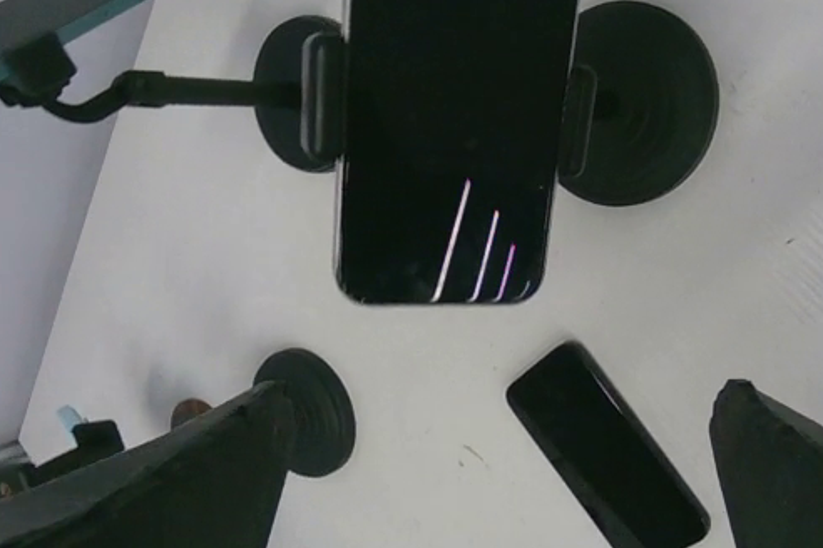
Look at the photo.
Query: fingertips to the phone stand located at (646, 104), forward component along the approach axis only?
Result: 252 millimetres.
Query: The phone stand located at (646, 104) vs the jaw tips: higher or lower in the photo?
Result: Higher.
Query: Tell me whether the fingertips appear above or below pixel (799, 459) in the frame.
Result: Above.
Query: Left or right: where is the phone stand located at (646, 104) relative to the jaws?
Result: Right.
